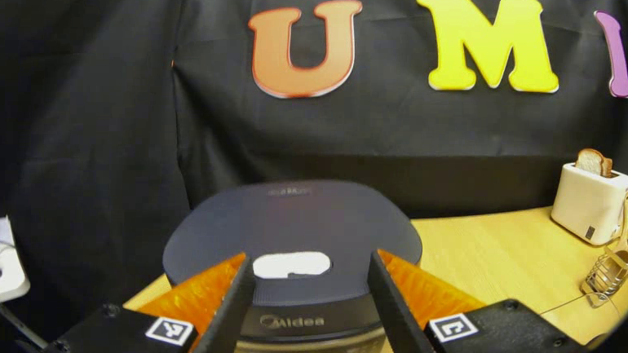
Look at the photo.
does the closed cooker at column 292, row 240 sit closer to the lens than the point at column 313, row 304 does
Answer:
No
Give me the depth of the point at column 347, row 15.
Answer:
0.512 metres
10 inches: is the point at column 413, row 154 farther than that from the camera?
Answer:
Yes
